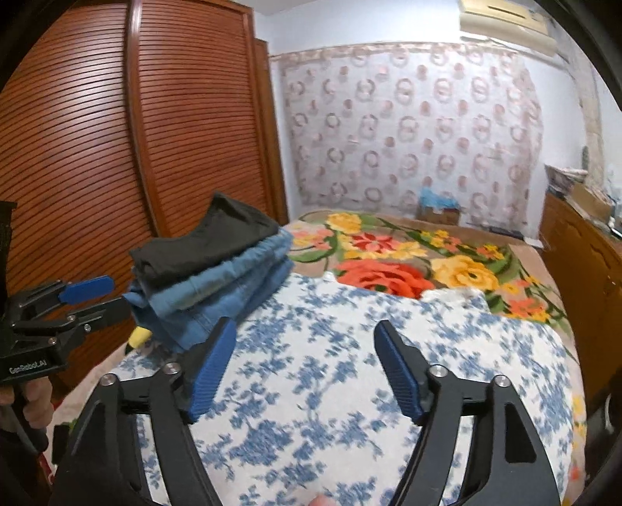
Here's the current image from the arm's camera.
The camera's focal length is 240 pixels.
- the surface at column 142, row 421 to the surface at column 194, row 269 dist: 0.23 meters
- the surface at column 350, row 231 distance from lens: 1.26 meters
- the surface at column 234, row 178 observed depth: 1.10 meters
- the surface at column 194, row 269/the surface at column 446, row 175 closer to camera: the surface at column 194, row 269
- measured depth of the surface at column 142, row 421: 0.21 meters
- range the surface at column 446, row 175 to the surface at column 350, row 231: 1.10 meters
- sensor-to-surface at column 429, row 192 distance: 1.73 meters
